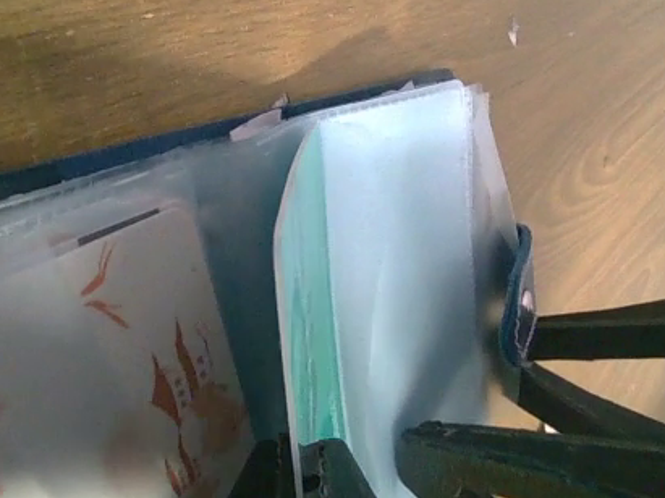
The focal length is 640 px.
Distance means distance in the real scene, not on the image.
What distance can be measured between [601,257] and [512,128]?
0.094 metres

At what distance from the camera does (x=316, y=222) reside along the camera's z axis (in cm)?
11.2

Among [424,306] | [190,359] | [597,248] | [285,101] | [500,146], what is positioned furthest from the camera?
[597,248]

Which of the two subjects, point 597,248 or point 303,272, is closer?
point 303,272

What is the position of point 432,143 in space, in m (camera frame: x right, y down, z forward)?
(0.021, -0.022, 0.135)

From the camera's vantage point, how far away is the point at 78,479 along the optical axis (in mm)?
81

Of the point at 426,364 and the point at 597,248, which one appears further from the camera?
the point at 597,248

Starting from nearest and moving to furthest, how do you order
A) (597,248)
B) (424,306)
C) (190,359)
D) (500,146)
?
(190,359)
(424,306)
(500,146)
(597,248)

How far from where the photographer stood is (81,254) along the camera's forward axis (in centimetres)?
8.0

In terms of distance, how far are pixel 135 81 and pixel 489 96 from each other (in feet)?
0.351

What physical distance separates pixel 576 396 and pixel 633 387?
156mm

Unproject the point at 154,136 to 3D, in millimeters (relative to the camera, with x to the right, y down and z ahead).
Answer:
(-27, -17, 95)

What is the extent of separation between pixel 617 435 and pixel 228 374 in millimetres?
114

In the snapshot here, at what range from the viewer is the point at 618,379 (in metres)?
0.287

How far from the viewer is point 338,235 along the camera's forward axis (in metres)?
0.118

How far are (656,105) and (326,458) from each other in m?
0.272

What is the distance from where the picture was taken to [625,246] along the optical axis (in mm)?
277

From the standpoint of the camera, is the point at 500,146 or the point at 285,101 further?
the point at 500,146

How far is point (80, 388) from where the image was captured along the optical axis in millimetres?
80

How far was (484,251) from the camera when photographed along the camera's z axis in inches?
6.04

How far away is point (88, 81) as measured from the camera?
8.6 cm

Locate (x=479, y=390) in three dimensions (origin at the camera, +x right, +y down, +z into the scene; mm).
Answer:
(38, 37, 167)

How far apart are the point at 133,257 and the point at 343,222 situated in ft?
0.146
